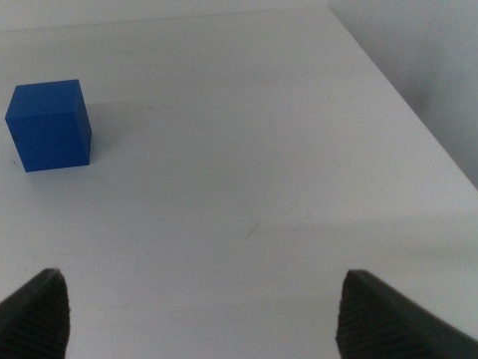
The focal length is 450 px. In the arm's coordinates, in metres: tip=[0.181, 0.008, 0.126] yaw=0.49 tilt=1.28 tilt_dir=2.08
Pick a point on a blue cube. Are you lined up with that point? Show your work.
Blue cube: pixel (49, 124)
Spot straight below the gripper: below the image
Offset right in the image ~ -0.113 m
Offset up in the image ~ 0.221 m
Image right, in the arm's axes = (cos(yaw), sin(yaw)) = (cos(0.49), sin(0.49)) = (0.882, 0.471)
Image up, in the arm's axes = (-sin(yaw), cos(yaw)) = (-0.471, 0.882)
Move = offset right * image right + offset up * image up = -0.113 * (0.882, 0.471) + 0.221 * (-0.471, 0.882) = (-0.204, 0.142) m
New position = tip + move = (0.181, 0.008) + (-0.204, 0.142) = (-0.023, 0.150) m
Distance to move = sqrt((-0.204)**2 + 0.142**2) = 0.249 m
Lined up (within 0.02 m)? 0.249 >= 0.02, so no
